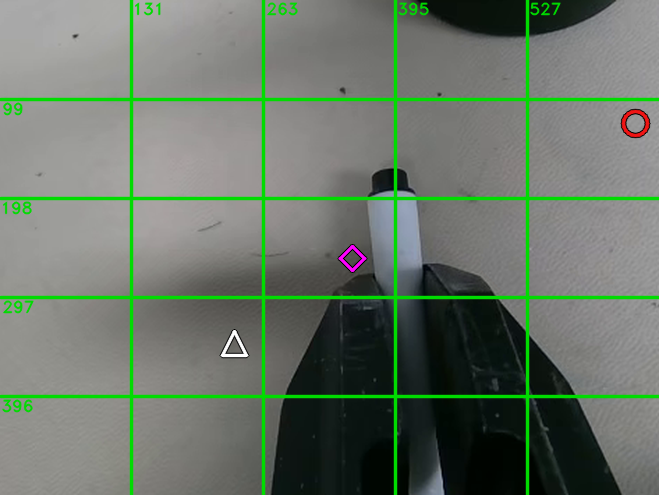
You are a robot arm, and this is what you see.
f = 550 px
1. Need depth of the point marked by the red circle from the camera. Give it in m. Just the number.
0.110
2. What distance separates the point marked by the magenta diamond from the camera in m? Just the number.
0.111
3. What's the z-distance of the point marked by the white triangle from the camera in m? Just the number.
0.109
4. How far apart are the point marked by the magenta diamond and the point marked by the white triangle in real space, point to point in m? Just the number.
0.029
